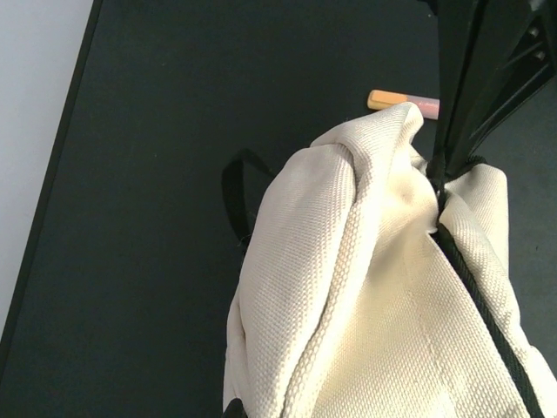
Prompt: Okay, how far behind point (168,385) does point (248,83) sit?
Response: Just about 8.3 cm.

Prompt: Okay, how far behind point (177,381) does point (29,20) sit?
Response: Just about 10.4 cm.

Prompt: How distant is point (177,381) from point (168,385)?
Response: 1.3 cm

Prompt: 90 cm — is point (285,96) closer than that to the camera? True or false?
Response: True.

